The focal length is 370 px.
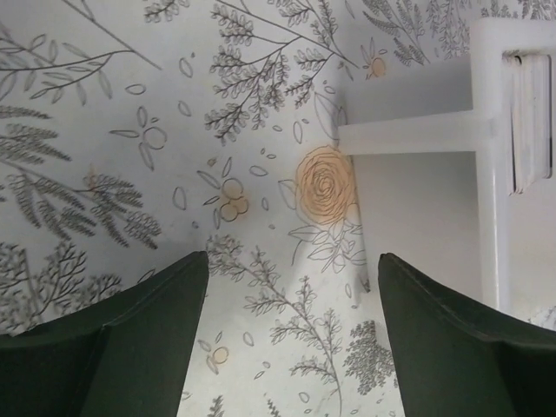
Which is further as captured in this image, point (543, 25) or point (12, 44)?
point (543, 25)

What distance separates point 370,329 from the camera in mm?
214

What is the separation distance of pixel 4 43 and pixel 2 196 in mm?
45

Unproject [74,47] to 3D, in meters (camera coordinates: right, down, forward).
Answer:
(-0.065, -0.052, 0.123)

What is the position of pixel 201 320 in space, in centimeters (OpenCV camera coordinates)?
(-3.1, 4.6, 15.6)

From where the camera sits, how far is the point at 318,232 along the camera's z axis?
0.607 feet

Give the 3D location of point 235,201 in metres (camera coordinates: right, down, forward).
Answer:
(-0.018, -0.003, 0.159)

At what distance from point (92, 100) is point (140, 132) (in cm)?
1.8

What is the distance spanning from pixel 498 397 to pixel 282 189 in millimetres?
123

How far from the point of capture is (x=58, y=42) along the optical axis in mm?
120

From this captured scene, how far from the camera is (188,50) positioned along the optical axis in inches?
5.61

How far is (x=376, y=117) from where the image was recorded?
6.85 inches

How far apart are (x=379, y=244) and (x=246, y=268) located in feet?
0.243

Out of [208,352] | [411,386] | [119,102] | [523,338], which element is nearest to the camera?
[523,338]

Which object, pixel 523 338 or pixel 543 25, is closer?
pixel 523 338

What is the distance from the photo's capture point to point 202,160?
0.149 m

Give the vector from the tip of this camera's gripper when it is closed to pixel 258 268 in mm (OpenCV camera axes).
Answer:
(-15, 7, 19)

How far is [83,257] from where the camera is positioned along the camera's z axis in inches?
5.12

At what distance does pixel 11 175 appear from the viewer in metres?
0.117

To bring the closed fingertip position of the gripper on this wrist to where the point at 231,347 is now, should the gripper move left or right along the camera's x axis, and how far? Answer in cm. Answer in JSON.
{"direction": "left", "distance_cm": 2.7}

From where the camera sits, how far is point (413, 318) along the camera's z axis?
10.3cm

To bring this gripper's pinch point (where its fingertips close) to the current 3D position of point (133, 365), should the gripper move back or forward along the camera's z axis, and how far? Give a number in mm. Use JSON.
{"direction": "back", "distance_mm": 63}

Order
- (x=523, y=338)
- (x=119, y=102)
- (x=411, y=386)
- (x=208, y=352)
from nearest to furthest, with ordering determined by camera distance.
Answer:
(x=523, y=338) < (x=411, y=386) < (x=119, y=102) < (x=208, y=352)

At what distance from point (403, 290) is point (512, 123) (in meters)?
0.082

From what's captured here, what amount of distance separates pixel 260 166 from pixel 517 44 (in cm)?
10.7

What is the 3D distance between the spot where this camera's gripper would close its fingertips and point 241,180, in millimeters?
40

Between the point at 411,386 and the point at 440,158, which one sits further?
the point at 440,158
